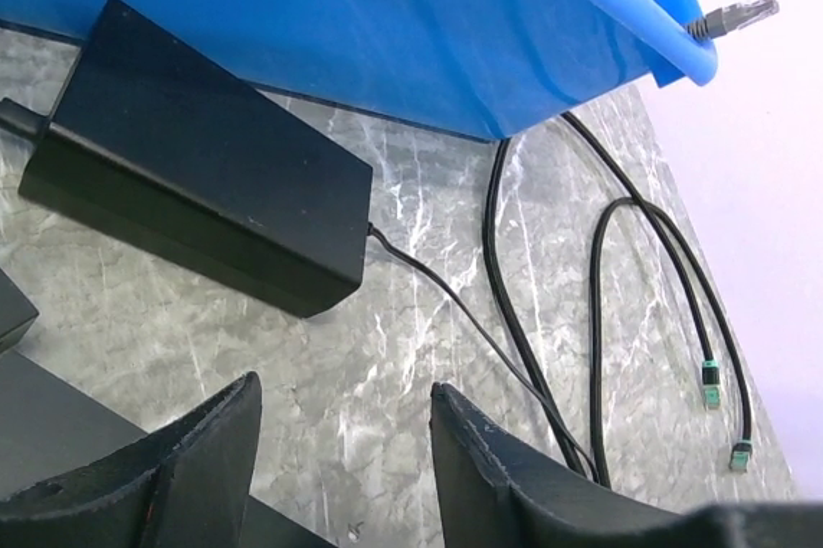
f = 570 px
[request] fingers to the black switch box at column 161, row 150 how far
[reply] ~3.4 in
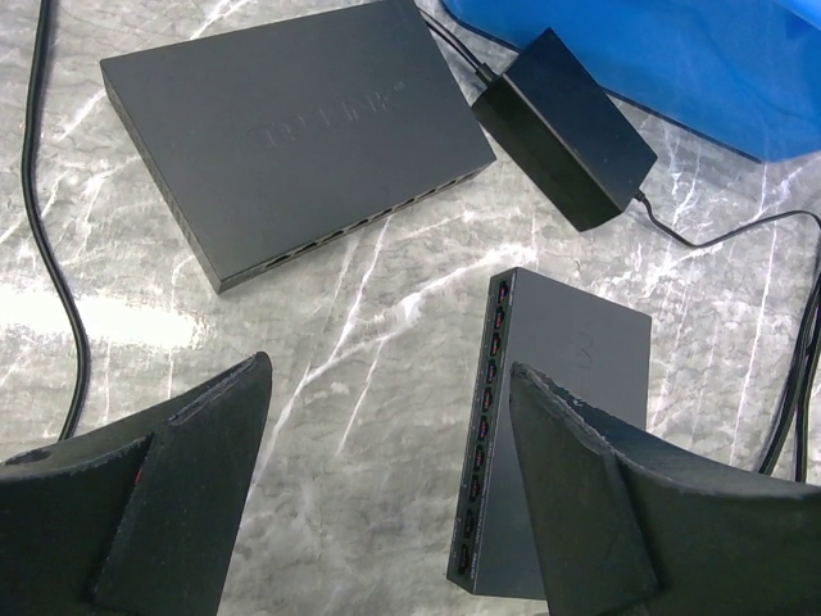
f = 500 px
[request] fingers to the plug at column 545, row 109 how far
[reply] ~7.8 in
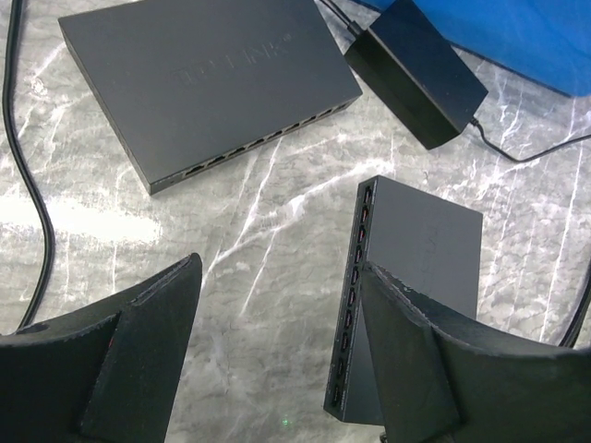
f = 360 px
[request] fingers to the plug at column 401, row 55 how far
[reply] ~7.7 in
